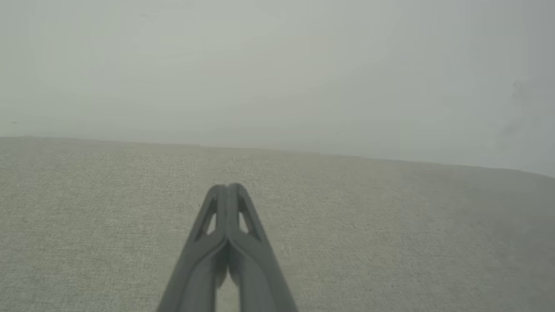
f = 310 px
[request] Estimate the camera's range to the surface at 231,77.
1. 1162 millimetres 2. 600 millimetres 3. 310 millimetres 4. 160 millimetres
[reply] 2. 600 millimetres
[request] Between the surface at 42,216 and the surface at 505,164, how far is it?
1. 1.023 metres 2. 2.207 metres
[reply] 1. 1.023 metres
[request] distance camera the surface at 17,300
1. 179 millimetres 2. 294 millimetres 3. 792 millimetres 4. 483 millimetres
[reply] 1. 179 millimetres
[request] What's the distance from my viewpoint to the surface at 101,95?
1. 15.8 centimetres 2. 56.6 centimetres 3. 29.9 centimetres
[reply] 2. 56.6 centimetres
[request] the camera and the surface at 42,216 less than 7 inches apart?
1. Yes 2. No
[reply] 2. No
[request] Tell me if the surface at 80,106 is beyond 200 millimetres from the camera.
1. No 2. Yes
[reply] 2. Yes
